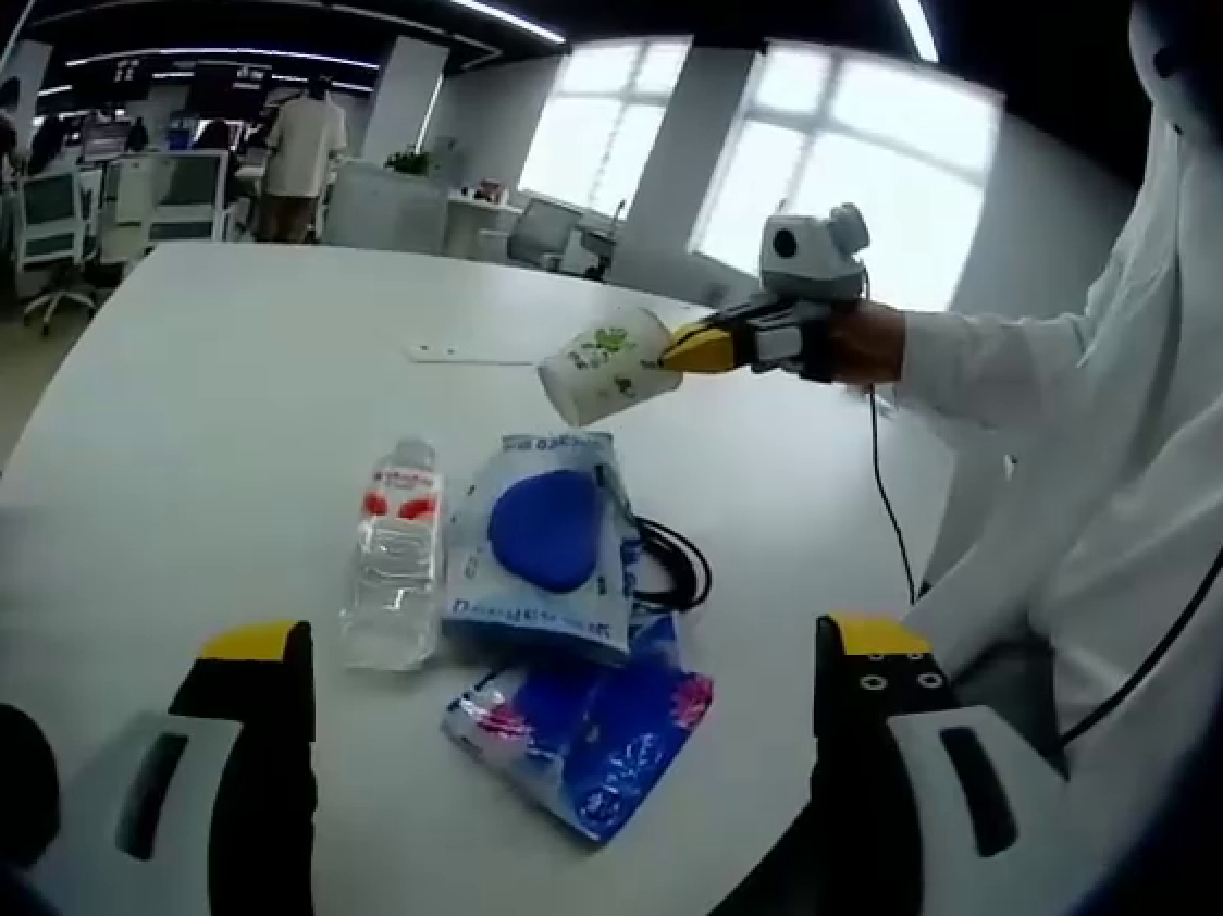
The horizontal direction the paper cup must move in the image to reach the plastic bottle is left.
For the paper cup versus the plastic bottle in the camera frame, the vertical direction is up.
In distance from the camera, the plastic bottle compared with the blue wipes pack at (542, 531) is closer.
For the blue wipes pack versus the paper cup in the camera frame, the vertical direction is down.
